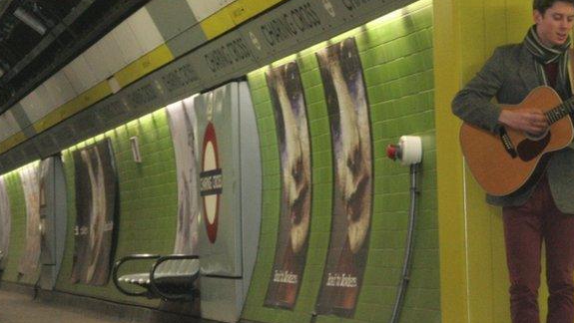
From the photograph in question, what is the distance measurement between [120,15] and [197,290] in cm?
308

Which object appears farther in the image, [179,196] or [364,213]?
[179,196]

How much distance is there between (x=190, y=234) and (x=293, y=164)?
3.61 meters

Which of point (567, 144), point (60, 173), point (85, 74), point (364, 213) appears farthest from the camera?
point (60, 173)

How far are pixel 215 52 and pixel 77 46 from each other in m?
4.99

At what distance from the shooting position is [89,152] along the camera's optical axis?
20212 millimetres

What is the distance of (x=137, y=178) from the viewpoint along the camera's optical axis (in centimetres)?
1751

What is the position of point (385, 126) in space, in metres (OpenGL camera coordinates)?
(0.65, 0.23, -9.70)

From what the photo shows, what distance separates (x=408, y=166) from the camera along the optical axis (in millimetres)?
9261

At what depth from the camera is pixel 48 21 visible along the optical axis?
2075cm

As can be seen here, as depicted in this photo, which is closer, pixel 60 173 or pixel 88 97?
pixel 88 97

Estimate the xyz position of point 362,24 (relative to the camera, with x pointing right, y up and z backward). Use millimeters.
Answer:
(498, 901, -9672)

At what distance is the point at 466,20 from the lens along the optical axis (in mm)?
8113

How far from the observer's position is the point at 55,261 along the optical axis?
2244 cm

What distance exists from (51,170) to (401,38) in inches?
562

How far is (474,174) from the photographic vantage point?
7.91 m

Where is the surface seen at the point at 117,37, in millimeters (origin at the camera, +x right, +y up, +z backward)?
(-1793, 1314, -15513)

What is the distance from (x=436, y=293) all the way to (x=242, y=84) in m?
4.49

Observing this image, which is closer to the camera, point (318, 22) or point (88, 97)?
point (318, 22)

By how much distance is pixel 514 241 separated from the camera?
25.5 feet

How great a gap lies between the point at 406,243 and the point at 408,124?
0.77 m

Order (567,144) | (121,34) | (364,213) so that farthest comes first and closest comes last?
(121,34), (364,213), (567,144)

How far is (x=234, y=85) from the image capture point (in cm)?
1270
